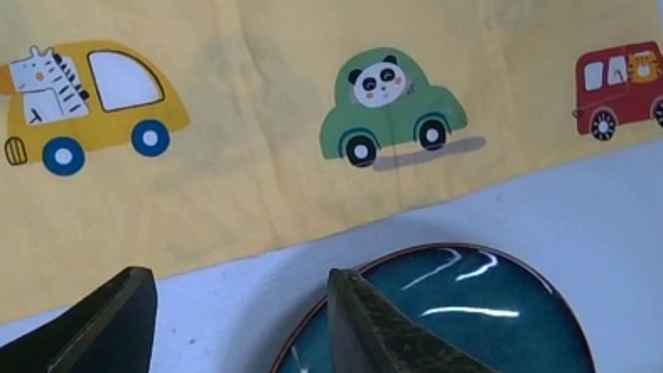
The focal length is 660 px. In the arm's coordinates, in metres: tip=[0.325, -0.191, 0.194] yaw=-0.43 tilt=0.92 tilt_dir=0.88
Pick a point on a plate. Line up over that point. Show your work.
Plate: pixel (478, 318)
Where the gripper would land: (137, 238)
Gap right in the picture ~ 0.184 m
Gap up in the picture ~ -0.049 m
Picture right, in the arm's axes = (cos(yaw), sin(yaw)) = (cos(-0.43), sin(-0.43)) = (0.909, -0.417)
Picture up, in the arm's axes = (-sin(yaw), cos(yaw)) = (0.417, 0.909)
Move = gap right * picture right + gap up * picture up = 0.184 * (0.909, -0.417) + (-0.049) * (0.417, 0.909) = (0.147, -0.121) m
New position = tip + move = (0.325, -0.191) + (0.147, -0.121) = (0.472, -0.312) m
Length of the move = sqrt(0.147**2 + (-0.121)**2) = 0.190 m
Lined up before the move (within 0.02 m)? 0.190 >= 0.02, so no
